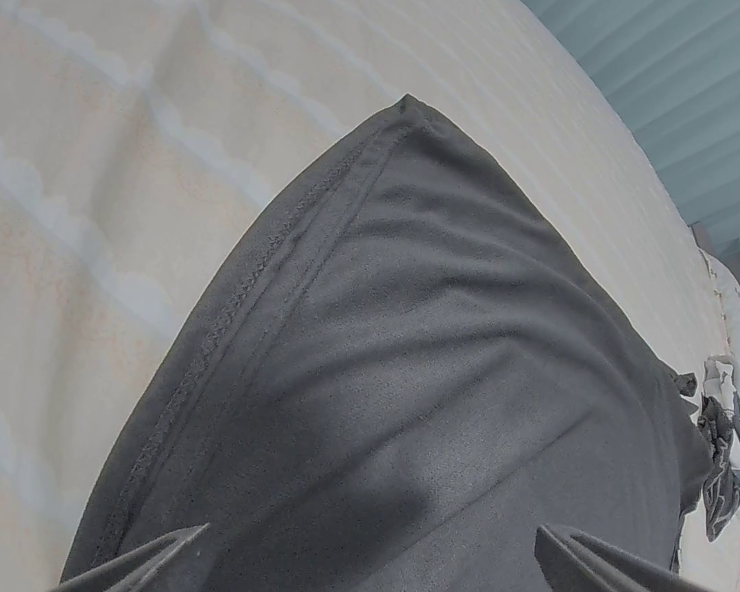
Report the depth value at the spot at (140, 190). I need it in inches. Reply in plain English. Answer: The spot at (140, 190) has a depth from the camera of 5.4 in.
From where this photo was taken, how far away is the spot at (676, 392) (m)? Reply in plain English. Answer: In camera coordinates, the spot at (676, 392) has a depth of 0.347 m.
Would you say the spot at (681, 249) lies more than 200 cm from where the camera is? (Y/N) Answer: N
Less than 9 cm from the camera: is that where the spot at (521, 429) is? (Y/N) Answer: N
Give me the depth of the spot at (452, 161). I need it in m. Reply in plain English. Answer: In camera coordinates, the spot at (452, 161) has a depth of 0.249 m.
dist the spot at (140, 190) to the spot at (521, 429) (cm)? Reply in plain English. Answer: A string stretched from the spot at (140, 190) to the spot at (521, 429) would measure 23.6 cm.
